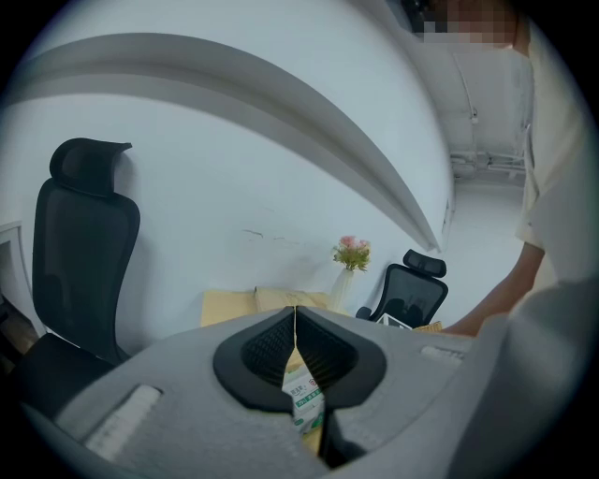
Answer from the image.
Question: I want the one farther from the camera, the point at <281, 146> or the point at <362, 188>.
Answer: point at <362, 188>

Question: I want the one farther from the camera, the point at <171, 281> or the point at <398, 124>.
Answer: point at <398, 124>

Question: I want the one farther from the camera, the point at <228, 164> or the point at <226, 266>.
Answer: point at <226, 266>

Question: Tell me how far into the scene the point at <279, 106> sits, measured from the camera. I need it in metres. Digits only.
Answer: 0.431

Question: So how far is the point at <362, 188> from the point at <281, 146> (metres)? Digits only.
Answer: 0.507

